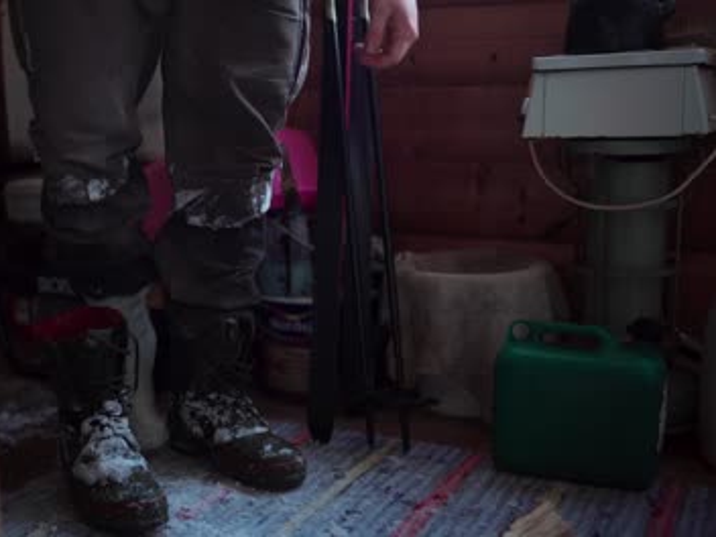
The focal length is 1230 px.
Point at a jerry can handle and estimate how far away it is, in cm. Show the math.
Location: (558, 328)
Edge pixels: (509, 330), (615, 338)
Apparent span = √((615 − 509)² + (338 − 330)²) = 106 px
Actual span ≈ 18.5 cm
Distance from the camera = focal length × actual span / apparent span = 1230 × 18.5 / 106 = 214.7 cm
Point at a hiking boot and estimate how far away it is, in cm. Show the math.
Location: (226, 403)
Edge pixels: (188, 310), (265, 489)
Apparent span = √((265 − 188)² + (489 − 310)²) = 195 px
Actual span ≈ 33.6 cm
Distance from the camera = focal length × actual span / apparent span = 1230 × 33.6 / 195 = 211.9 cm
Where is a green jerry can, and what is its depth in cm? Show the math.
Location: (578, 405)
Edge pixels: (495, 367), (662, 444)
Apparent span = √((662 − 495)² + (444 − 367)²) = 184 px
Actual span ≈ 30.4 cm
Distance from the camera = focal length × actual span / apparent span = 1230 × 30.4 / 184 = 203.2 cm
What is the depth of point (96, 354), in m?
2.028
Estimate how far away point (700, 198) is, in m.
2.440
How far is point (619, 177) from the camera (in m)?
2.231
